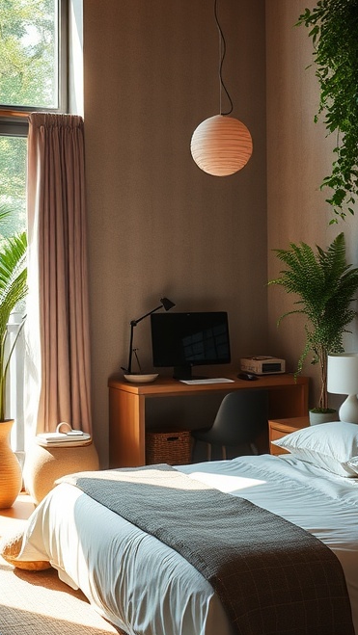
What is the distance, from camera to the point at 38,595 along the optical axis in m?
3.63

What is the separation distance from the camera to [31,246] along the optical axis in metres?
5.17

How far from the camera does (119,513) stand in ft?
10.5

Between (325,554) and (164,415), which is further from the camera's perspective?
(164,415)

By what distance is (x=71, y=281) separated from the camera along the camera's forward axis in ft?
17.1

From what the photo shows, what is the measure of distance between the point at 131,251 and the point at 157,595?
9.66 feet

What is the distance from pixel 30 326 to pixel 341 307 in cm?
177

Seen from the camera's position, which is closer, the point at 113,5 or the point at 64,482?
the point at 64,482

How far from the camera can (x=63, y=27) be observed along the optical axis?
5438 mm

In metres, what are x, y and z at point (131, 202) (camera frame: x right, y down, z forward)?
(-0.28, -0.69, 5.42)

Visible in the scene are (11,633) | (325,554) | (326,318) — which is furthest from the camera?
(326,318)

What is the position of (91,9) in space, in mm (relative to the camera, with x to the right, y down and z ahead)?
(-514, -1807, 5263)

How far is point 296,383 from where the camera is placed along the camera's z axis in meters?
5.30

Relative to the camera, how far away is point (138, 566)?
2.90 meters

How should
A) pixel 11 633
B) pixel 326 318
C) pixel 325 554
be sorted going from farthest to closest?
1. pixel 326 318
2. pixel 11 633
3. pixel 325 554

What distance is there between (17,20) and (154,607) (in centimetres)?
376

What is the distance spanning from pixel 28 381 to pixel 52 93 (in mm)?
1746

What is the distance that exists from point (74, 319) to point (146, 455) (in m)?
0.88

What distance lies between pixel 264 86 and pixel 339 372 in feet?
7.55

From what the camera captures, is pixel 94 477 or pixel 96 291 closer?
pixel 94 477

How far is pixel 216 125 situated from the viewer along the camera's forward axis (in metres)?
4.64

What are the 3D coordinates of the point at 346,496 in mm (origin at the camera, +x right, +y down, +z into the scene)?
(633, 677, 3397)

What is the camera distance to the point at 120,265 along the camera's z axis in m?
5.40
